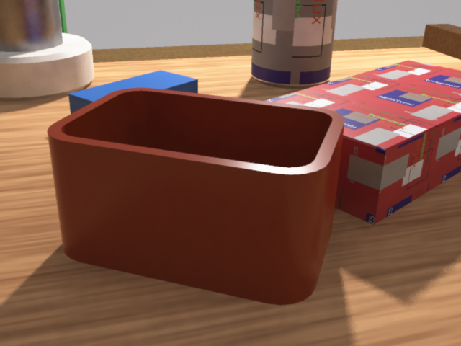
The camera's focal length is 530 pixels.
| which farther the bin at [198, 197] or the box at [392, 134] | the box |
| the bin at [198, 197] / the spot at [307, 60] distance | 29.6 centimetres |
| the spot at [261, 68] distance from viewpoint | 47.6 centimetres |
